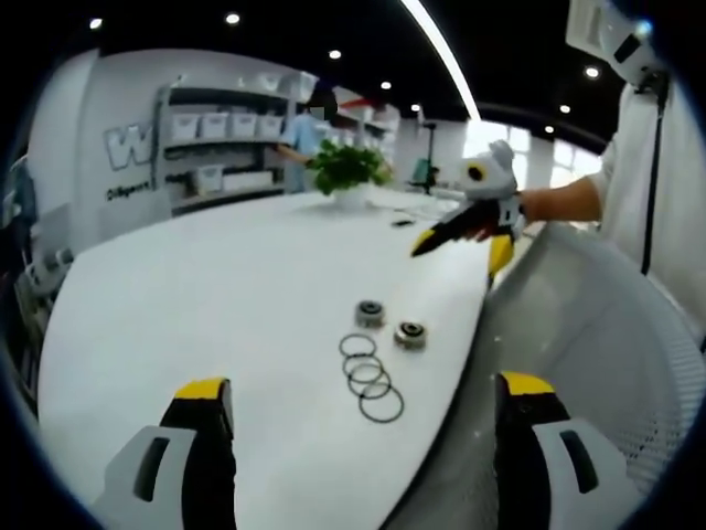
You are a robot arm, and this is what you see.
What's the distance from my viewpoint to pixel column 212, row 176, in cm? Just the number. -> 190.3
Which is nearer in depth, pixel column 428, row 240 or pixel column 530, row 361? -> pixel column 530, row 361
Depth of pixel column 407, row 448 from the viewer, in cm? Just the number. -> 15.3
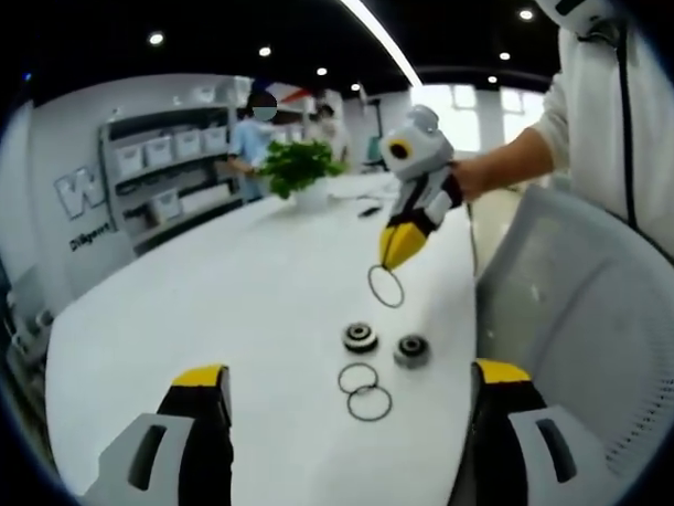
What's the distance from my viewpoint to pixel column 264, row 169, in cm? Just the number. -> 84.7
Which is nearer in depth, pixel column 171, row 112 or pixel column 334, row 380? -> pixel column 334, row 380
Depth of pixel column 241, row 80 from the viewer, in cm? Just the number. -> 213.3
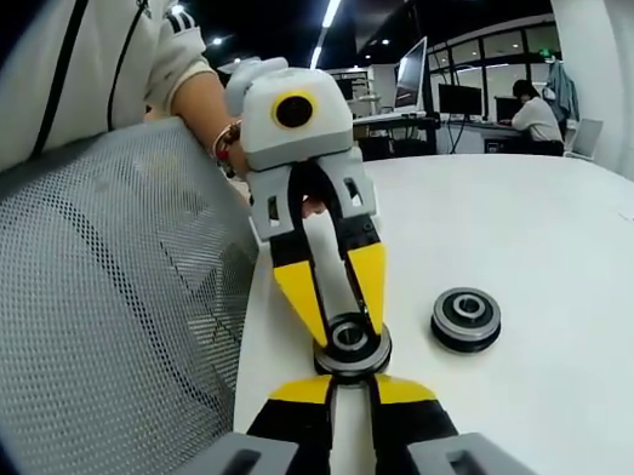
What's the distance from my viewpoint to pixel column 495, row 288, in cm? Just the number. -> 15.5
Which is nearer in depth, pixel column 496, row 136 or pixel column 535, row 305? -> pixel column 535, row 305
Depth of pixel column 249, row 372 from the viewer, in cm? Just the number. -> 13.7
